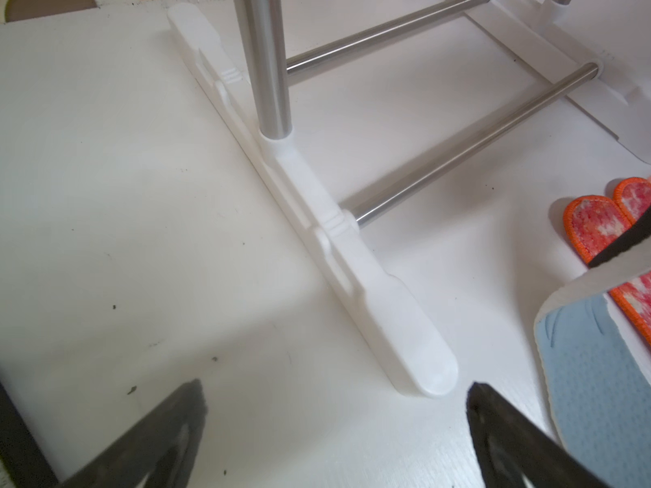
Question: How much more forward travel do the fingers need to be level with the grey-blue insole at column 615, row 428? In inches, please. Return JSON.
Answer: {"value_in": 2.1}

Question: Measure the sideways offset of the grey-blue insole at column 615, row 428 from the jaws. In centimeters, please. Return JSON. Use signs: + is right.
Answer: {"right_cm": 19.6}

